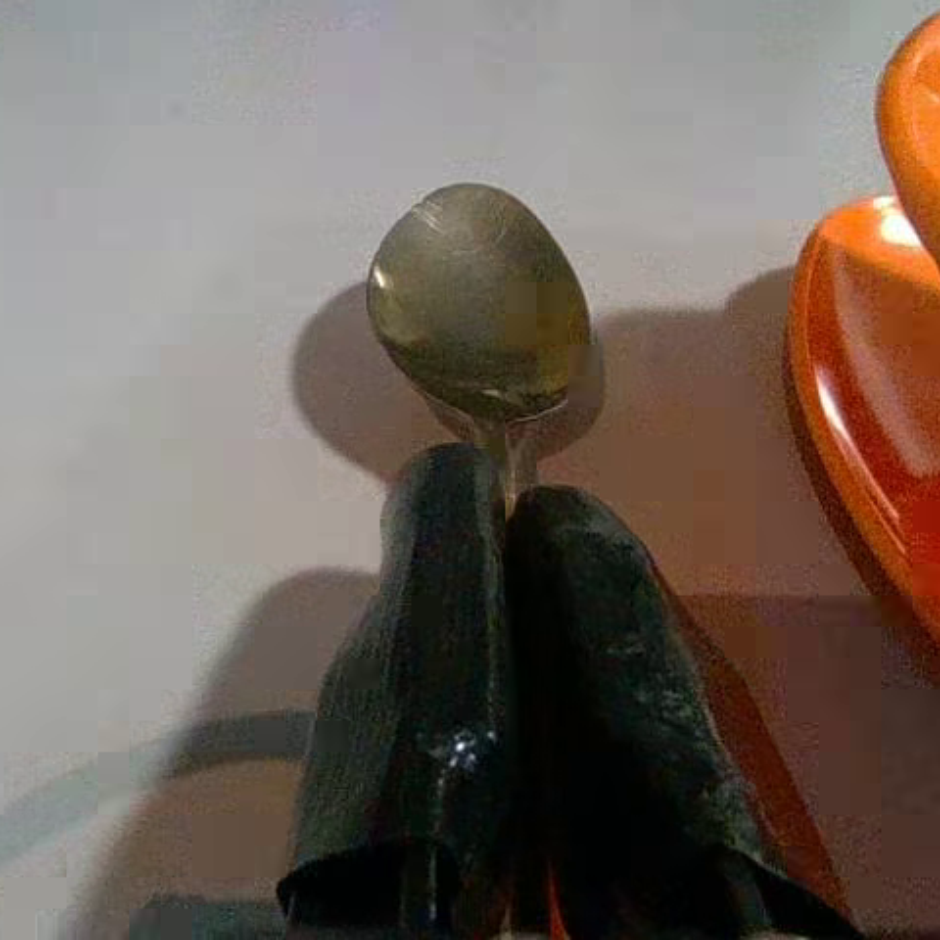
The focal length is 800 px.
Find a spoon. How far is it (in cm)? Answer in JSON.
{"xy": [478, 314], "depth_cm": 13.2}
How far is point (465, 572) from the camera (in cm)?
7.0
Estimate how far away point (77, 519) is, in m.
0.111
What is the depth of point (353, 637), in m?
0.070
